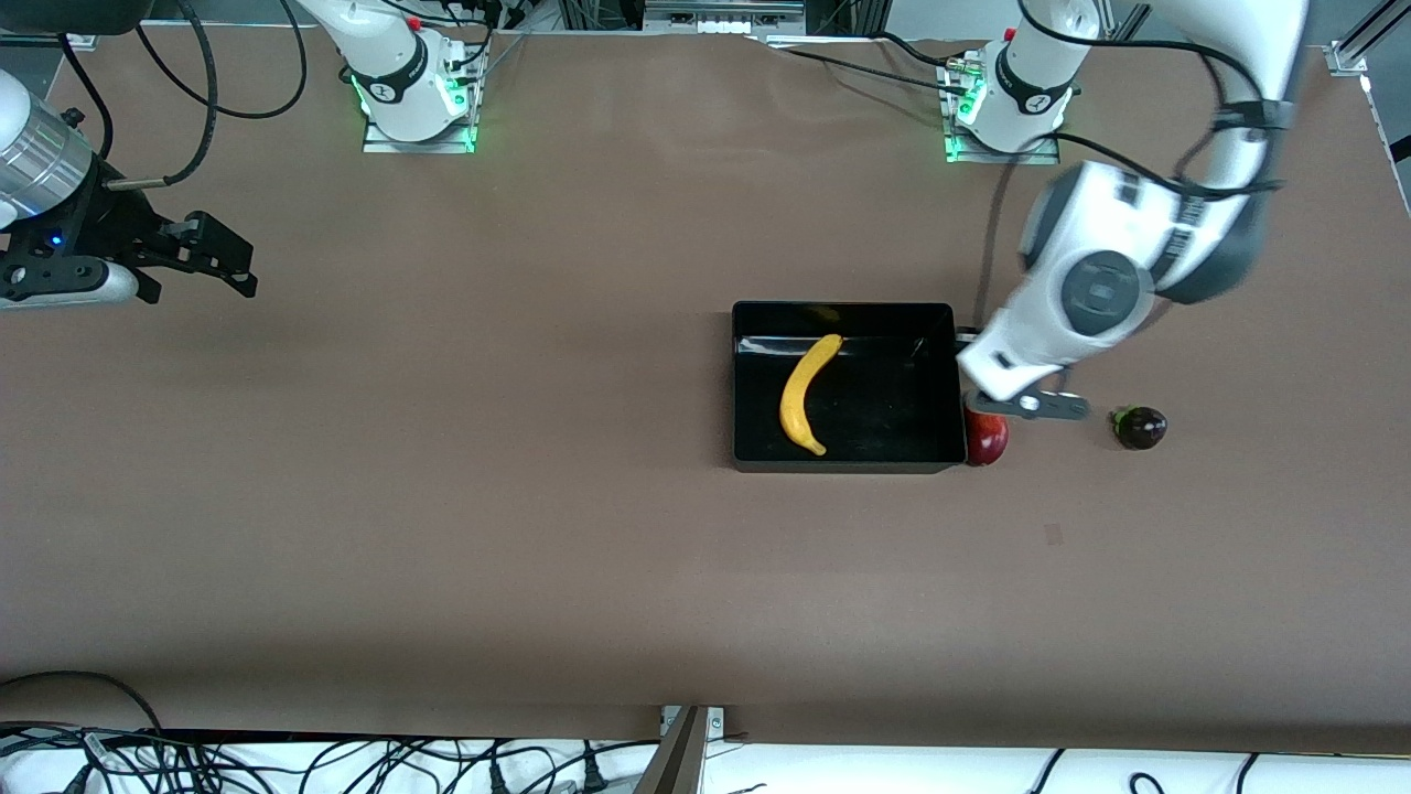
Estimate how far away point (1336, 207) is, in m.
1.226
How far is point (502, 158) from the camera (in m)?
1.259
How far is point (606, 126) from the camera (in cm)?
126.5
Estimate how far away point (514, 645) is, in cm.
99.7
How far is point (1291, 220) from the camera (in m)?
1.216
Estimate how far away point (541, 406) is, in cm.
111.1
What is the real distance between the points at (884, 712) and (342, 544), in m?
0.798
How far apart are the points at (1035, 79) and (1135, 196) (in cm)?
61.9
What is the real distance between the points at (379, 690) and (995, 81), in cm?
130.8
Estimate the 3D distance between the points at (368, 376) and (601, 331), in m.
0.369
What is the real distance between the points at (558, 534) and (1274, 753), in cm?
101.7
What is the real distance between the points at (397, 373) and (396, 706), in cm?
48.6
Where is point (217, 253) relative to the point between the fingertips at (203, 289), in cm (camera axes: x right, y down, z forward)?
6.6, -1.9, -7.7
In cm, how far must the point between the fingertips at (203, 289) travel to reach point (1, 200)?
20.6
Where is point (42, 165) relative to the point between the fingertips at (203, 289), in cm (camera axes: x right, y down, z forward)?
3.1, -5.3, -19.9
